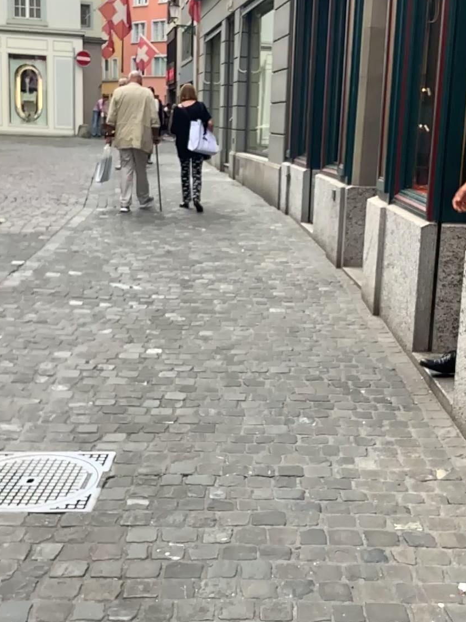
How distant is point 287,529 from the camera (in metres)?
2.81

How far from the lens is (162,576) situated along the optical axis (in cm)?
254

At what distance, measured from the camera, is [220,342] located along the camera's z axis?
4.96m

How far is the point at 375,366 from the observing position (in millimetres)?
4585

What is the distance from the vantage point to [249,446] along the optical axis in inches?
138

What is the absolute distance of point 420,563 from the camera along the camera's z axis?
261 cm

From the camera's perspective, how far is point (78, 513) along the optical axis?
293 centimetres

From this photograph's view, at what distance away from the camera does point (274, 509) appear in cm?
296

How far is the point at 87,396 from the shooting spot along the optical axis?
4.07 meters
